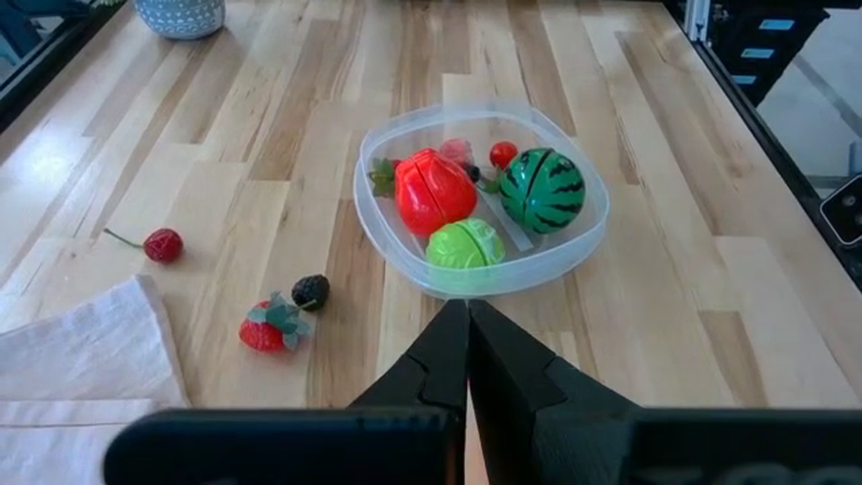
The striped melon at (x=543, y=190) width? No need to be exact.
Answer:
Around 58 millimeters
Estimate the dark berry at (x=310, y=294)'s real width, not how big it looks in the image. No need to be exact.
Answer:
Around 24 millimeters
